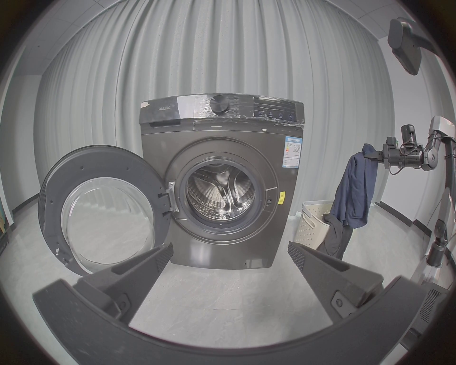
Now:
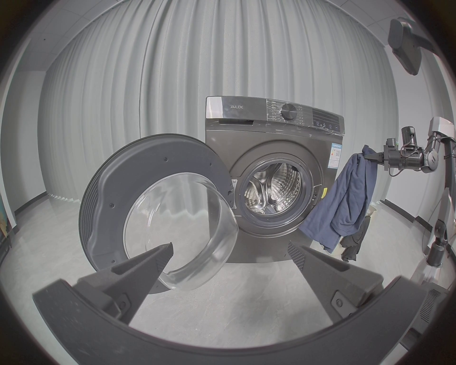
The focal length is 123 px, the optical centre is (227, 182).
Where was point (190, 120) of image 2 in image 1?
hidden
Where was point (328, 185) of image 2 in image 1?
[286, 188]
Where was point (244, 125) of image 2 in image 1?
[173, 125]
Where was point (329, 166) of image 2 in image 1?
[284, 165]
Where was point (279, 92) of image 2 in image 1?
[249, 88]
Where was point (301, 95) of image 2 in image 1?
[275, 89]
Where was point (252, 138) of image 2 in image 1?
[182, 139]
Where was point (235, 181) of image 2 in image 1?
[173, 184]
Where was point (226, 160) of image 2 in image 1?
[161, 163]
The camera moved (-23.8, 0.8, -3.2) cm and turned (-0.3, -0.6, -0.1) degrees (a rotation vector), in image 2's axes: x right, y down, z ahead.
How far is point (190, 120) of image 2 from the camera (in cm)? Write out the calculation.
Match in image 1: hidden, so can't triangulate
Depth ~ 86.9 cm
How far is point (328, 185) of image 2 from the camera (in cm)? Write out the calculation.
Match in image 1: (286, 188)
Lens distortion: too large to triangulate
Depth ~ 47.5 cm
